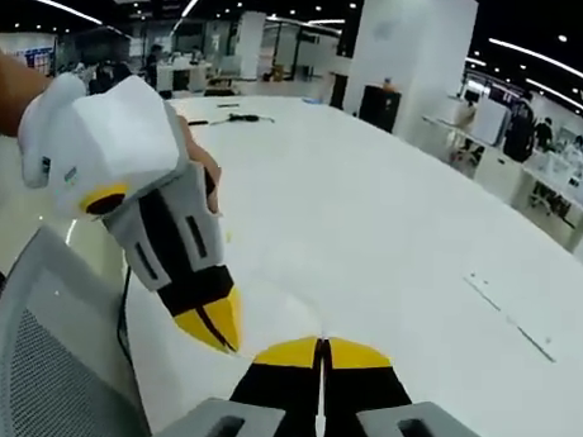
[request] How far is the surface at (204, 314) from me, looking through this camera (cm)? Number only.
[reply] 17.7
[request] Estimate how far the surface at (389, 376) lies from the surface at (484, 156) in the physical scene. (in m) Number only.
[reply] 2.480
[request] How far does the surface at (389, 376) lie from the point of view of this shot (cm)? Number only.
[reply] 7.0
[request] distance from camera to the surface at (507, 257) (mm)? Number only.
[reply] 516
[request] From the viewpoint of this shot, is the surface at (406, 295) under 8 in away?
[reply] No
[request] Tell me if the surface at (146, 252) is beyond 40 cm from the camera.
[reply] No
